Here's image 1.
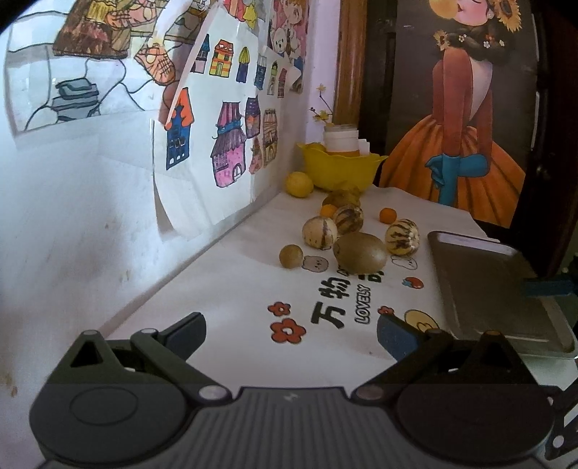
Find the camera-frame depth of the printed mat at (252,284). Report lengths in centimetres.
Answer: 28.3
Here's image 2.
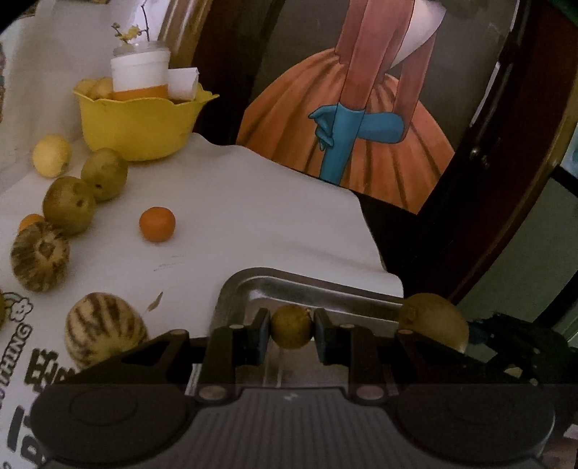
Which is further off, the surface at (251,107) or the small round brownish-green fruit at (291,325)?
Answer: surface at (251,107)
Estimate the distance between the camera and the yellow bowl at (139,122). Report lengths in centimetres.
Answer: 24.9
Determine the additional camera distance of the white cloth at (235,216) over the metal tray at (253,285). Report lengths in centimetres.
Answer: 7.9
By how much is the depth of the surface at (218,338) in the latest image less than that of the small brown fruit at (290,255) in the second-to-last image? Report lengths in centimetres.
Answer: 22.1
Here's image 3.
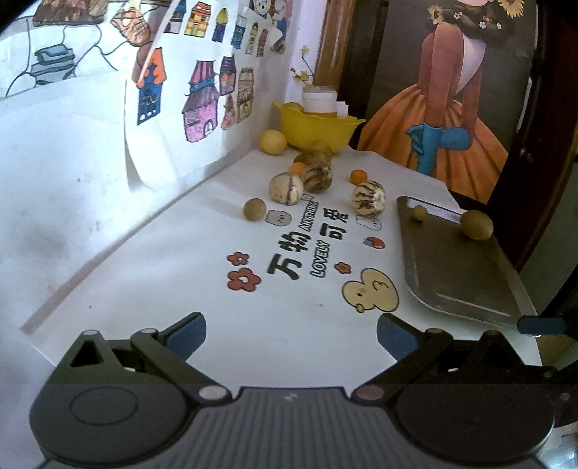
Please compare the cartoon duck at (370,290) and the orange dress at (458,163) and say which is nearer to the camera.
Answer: cartoon duck
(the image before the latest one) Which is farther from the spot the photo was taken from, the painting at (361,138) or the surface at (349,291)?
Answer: painting at (361,138)
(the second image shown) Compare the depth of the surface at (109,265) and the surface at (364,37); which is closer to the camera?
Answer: surface at (109,265)
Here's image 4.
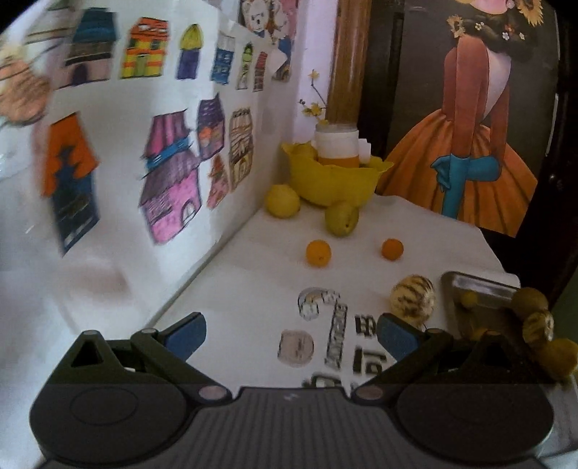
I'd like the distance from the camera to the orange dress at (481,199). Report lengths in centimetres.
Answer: 73.5
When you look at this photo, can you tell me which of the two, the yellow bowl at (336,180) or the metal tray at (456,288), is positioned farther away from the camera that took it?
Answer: yellow bowl
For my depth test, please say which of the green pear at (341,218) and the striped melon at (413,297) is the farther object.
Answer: green pear
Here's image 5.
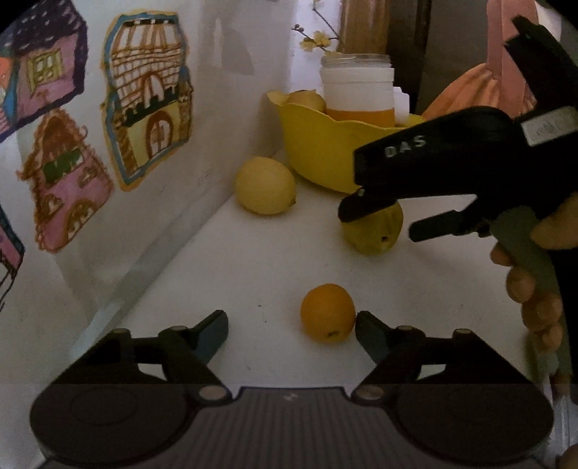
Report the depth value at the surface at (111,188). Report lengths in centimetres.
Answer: 11.3
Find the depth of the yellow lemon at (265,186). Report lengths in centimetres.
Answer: 23.3
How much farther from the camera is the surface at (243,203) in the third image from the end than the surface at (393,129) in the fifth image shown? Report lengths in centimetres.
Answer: 15.5
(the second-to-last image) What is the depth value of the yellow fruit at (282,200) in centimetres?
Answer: 43.7
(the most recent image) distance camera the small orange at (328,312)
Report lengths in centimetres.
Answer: 14.6
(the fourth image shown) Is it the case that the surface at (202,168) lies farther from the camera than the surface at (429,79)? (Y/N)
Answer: N
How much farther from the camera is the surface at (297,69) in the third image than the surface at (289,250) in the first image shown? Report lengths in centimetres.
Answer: 26.4
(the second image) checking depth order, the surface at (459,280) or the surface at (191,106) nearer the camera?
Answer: surface at (191,106)
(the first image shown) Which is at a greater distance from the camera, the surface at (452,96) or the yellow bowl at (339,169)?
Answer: surface at (452,96)
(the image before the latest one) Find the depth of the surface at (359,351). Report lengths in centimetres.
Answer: 23.9
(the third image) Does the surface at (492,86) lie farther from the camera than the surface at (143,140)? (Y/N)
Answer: Y
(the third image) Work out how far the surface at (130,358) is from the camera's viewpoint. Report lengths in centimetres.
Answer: 7.8
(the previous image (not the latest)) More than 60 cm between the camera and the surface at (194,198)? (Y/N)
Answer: N
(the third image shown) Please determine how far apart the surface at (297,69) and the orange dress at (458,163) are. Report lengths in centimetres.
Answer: 69.0
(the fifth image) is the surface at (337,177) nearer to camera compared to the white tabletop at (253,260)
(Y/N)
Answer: N
